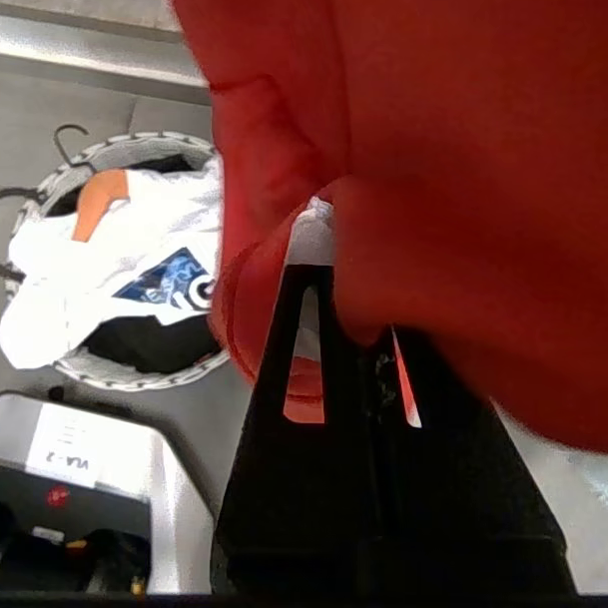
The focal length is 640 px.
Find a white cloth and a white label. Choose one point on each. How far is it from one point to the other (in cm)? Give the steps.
White cloth: pixel (140, 272), depth ≈ 80.5 cm
White label: pixel (64, 456), depth ≈ 85.4 cm
Gap in the image plane ≈ 27.4 cm
Depth gap = 85.4 − 80.5 = 4.9 cm
Total distance = √(gap in the image plane² + depth gap²) = √(27.4² + 4.9²) = 27.8 cm
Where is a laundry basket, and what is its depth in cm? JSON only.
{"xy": [126, 150], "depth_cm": 85.6}
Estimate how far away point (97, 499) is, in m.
0.837
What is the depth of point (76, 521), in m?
0.830
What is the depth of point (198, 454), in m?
0.968
